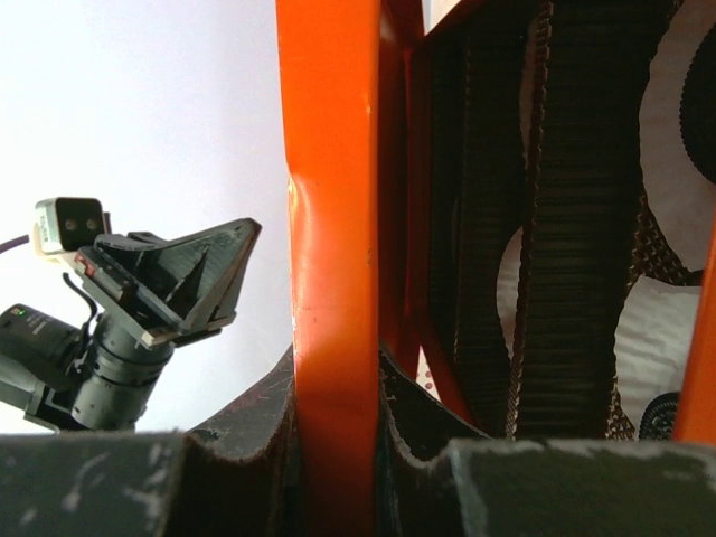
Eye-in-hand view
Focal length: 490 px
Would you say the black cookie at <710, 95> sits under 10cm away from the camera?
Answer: No
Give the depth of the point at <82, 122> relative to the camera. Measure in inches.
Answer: Looks like 25.9in.
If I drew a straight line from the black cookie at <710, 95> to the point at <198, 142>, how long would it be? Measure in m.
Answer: Looks like 0.634m.
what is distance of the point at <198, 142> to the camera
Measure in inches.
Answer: The point at <198, 142> sits about 26.3in away.
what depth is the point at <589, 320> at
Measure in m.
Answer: I'd estimate 0.181m.
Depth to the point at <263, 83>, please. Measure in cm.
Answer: About 65.0cm from the camera.
